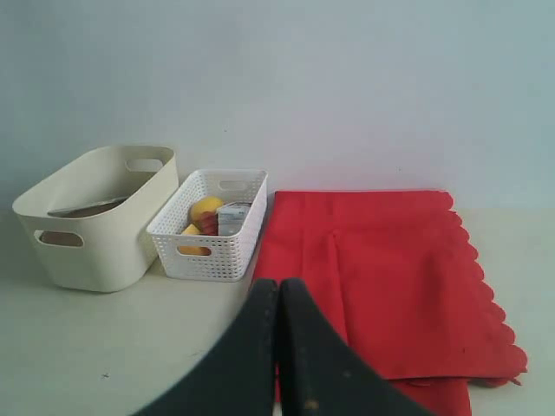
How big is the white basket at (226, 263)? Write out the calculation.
Physical size ≈ 17.9 cm
Edges: (148, 225), (260, 225)
Size in the image = 260 − 148 = 112 px
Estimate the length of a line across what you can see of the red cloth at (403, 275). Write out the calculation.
Physical size ≈ 44.8 cm
Edges: (295, 192), (525, 370)
Size in the image = √((525 − 295)² + (370 − 192)²) = 291 px
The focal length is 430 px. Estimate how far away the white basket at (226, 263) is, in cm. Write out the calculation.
Depth = focal length × physical size / size in the image = 430 × 17.9 / 112 = 68.7 cm
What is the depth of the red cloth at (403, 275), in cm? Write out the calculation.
Depth = focal length × physical size / size in the image = 430 × 44.8 / 291 = 66.2 cm
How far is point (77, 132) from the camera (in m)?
0.807
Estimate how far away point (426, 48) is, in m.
0.638
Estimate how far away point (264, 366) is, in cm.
7.5
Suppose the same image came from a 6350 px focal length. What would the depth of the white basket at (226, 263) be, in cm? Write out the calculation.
Depth = focal length × physical size / size in the image = 6350 × 17.9 / 112 = 1014.9 cm
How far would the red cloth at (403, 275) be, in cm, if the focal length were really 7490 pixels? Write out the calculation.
Depth = focal length × physical size / size in the image = 7490 × 44.8 / 291 = 1153.1 cm
